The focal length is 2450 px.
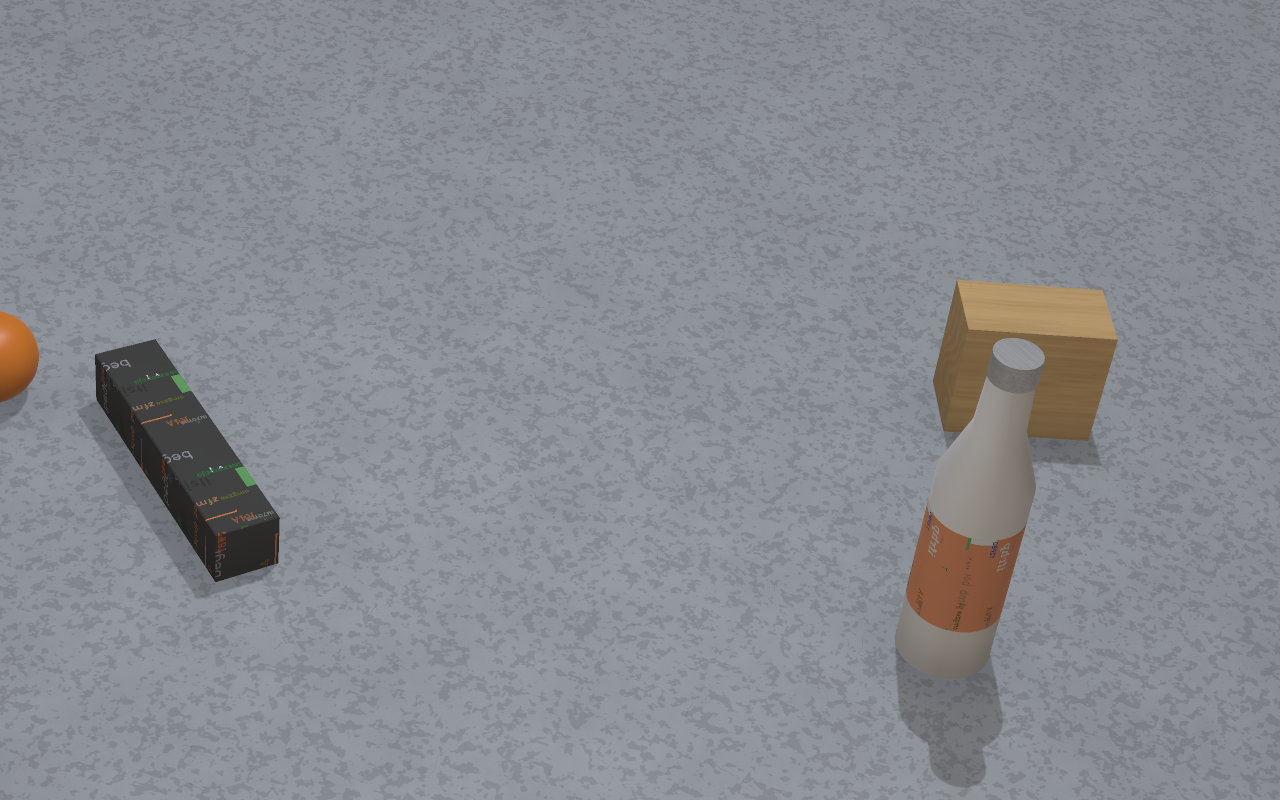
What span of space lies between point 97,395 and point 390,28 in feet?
1.793

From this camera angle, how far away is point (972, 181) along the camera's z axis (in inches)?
77.46

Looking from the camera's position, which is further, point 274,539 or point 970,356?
point 970,356

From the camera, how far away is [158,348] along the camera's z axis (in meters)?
1.618

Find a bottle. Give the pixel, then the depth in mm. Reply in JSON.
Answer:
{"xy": [973, 524], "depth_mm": 1438}

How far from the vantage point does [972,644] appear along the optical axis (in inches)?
59.03

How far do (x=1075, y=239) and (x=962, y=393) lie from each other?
0.938 ft

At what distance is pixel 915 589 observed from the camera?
1494mm

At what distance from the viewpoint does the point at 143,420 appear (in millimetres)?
1559

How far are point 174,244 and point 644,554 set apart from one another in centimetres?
45.0

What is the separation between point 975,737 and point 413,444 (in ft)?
1.387

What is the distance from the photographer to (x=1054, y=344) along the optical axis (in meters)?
1.664

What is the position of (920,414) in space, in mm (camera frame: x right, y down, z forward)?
(197, 10, 1721)

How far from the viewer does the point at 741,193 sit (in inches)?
75.42

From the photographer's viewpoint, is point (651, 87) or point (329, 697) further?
point (651, 87)

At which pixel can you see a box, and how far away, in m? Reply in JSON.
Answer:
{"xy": [187, 460], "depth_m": 1.534}

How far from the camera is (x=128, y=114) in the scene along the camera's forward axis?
190.4 cm

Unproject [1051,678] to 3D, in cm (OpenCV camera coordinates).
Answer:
(25.6, 17.3, 152.6)
